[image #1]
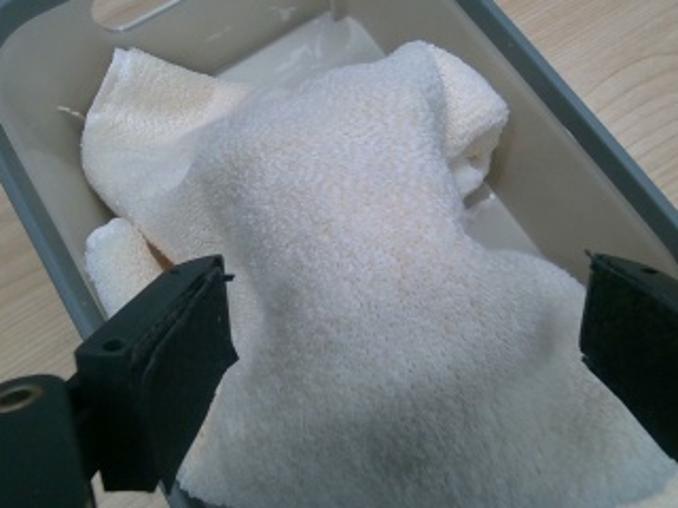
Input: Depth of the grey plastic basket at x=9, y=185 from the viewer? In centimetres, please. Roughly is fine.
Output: Roughly 17 cm
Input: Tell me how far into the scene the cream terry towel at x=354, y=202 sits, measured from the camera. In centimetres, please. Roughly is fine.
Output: Roughly 12 cm
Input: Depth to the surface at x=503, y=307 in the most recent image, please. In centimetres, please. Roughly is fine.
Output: Roughly 10 cm
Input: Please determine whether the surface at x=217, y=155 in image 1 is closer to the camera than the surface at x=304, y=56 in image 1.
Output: Yes
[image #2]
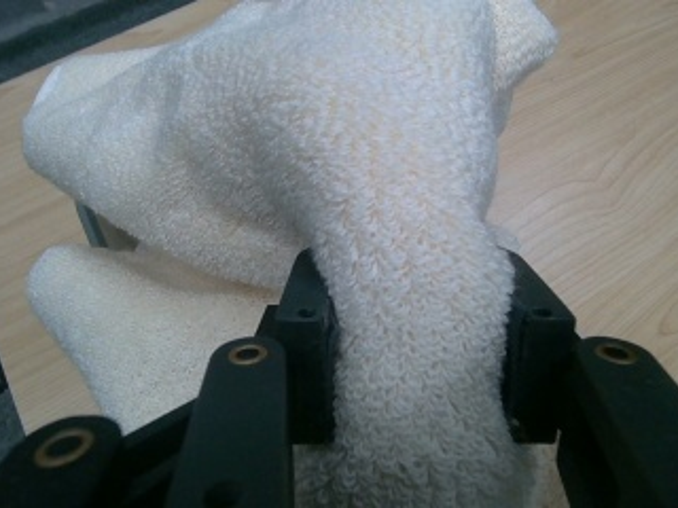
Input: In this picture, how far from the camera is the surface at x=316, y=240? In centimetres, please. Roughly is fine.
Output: Roughly 10 cm
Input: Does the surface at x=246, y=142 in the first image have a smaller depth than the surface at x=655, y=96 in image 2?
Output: Yes
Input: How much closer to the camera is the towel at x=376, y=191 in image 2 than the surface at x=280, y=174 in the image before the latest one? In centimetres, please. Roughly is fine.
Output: 4 cm
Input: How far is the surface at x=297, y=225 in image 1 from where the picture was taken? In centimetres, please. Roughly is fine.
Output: Roughly 12 cm
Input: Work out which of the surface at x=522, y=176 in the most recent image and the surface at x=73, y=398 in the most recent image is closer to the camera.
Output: The surface at x=73, y=398 in the most recent image
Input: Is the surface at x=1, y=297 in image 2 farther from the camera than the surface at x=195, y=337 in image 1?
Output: Yes
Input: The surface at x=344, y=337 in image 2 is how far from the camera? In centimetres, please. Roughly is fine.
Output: Roughly 9 cm
